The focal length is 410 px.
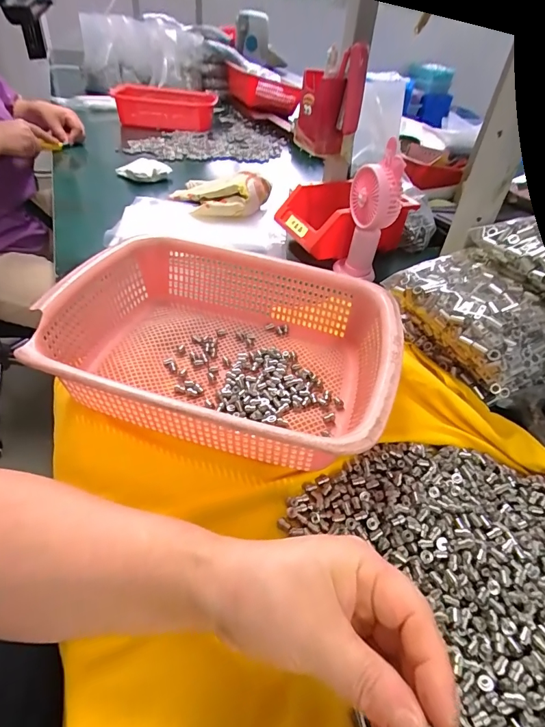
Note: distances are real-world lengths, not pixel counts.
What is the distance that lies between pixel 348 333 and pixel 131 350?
8.92 inches

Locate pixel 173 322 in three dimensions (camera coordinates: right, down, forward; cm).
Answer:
(-11.1, -4.6, 45.3)

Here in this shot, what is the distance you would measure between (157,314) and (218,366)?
4.25 inches

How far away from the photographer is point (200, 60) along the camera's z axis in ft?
4.576

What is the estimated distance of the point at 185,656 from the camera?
232 mm

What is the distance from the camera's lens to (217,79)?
151.4 centimetres

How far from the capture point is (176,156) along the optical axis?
37.49 inches

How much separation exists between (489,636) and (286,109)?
4.925 feet

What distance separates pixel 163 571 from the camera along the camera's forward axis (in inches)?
7.79

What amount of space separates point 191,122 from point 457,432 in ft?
3.964

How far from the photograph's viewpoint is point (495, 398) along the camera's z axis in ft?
1.308

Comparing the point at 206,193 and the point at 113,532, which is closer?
the point at 113,532

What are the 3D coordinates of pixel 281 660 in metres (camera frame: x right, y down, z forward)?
(0.004, 0.125, 0.170)

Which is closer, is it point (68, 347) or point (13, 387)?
point (68, 347)

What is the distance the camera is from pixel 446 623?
0.252 metres

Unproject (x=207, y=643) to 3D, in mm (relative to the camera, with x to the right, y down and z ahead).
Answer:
(-39, 165, 239)

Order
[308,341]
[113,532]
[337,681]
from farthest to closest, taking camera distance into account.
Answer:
1. [308,341]
2. [113,532]
3. [337,681]

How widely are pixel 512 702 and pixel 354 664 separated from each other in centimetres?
13.1

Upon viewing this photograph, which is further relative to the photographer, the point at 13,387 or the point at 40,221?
the point at 13,387

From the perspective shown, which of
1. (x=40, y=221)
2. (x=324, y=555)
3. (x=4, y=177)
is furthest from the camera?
(x=40, y=221)

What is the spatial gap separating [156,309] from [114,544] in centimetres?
29.9

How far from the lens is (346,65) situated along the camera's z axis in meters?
0.538

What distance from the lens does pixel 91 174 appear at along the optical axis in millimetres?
872
